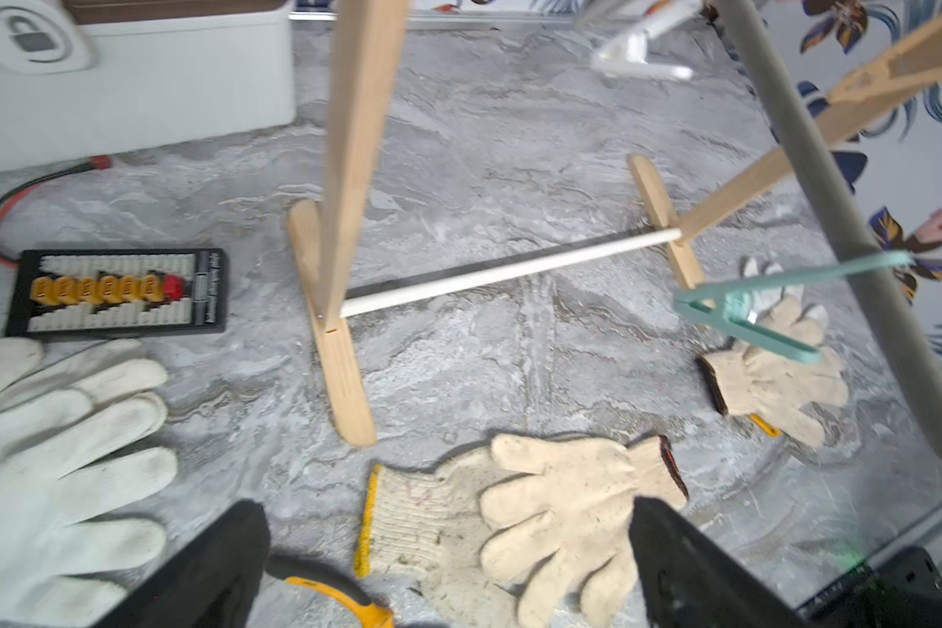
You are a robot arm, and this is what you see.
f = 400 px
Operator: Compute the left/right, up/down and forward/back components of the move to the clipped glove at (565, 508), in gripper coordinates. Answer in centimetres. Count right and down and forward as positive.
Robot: +10.2, +23.2, +17.7
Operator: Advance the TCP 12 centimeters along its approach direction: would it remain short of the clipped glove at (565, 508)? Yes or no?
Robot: Yes.
